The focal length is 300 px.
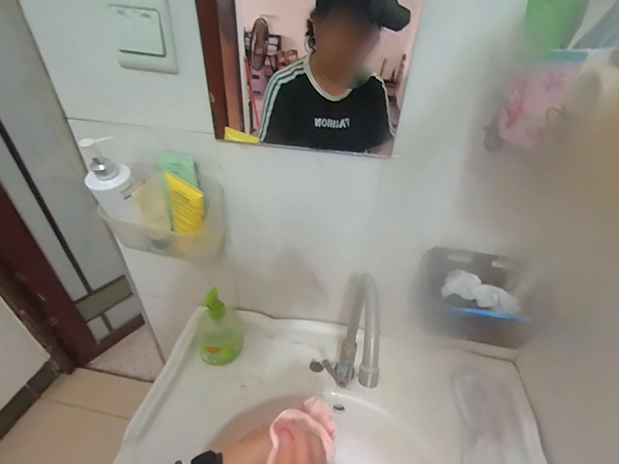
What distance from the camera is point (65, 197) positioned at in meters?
1.121

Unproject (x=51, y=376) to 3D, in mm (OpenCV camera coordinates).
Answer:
(-1057, 594, 1228)

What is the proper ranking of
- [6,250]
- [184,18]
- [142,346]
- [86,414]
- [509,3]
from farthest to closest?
[142,346] > [86,414] > [6,250] > [184,18] > [509,3]

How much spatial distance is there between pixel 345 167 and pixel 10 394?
1.465 meters

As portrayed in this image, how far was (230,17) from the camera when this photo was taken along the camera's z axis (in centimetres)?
192.8

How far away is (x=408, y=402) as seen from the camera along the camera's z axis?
0.585m

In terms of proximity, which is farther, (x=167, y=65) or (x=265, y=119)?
(x=265, y=119)

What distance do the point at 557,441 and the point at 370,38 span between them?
1.000m

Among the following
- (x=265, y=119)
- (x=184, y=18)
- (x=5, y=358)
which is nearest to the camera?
(x=184, y=18)

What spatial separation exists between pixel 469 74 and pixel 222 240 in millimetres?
447

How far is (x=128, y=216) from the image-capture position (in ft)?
1.433

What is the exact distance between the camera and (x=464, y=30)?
1.059 ft

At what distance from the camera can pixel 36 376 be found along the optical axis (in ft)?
3.900

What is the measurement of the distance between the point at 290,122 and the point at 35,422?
1489mm

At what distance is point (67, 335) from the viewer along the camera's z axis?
4.023 feet

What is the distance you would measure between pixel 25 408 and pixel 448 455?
153.7 cm

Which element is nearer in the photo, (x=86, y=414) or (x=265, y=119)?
(x=265, y=119)

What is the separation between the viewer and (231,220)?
0.531 meters

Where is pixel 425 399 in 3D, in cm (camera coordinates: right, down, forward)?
(22.2, 32.2, 57.5)

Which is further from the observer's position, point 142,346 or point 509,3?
point 142,346

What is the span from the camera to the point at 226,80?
6.639ft

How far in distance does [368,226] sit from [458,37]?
27.4cm

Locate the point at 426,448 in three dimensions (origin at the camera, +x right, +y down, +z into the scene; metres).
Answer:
(0.209, 0.389, 0.536)
